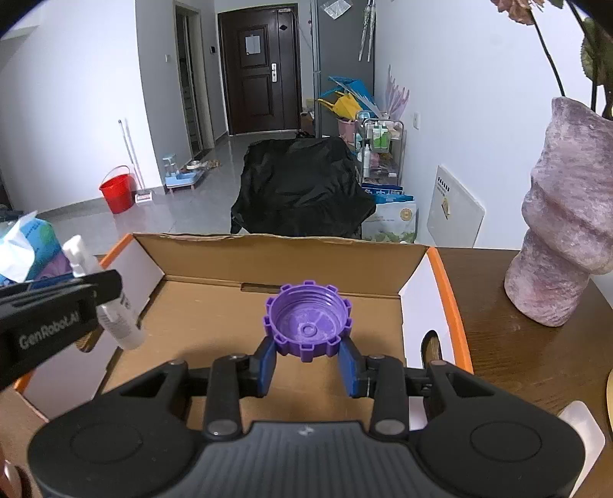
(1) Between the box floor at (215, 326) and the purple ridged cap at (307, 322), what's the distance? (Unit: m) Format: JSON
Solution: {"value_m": 0.15}
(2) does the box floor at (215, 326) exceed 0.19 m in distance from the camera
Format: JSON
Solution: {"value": true}
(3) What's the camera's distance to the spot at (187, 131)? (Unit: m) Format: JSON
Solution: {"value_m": 2.81}
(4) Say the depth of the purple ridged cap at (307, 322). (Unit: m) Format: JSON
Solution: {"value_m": 0.17}
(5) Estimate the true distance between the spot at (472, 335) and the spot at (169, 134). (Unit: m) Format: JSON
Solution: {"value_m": 3.07}
